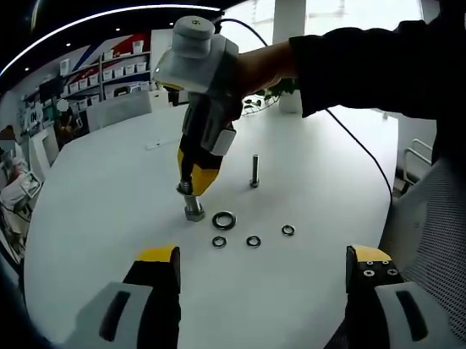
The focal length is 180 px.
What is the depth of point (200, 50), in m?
0.120
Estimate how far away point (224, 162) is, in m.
0.401
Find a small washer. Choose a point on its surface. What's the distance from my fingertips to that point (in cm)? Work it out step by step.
Where the fingertips would meet: at (264, 254), depth ≈ 11.6 cm
Small washer: at (222, 214), depth ≈ 26.2 cm
Ahead = object depth - fingertip depth = 26.2 - 11.6 = 14.6 cm
Right of the fingertips ≈ -5.8 cm
Down from the fingertips ≈ 0.7 cm
Total distance = sqrt(ahead^2 + right^2 + down^2) = sqrt(14.6^2 + (-5.8)^2 + 0.7^2) = 15.7 cm
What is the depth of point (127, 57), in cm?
273.0
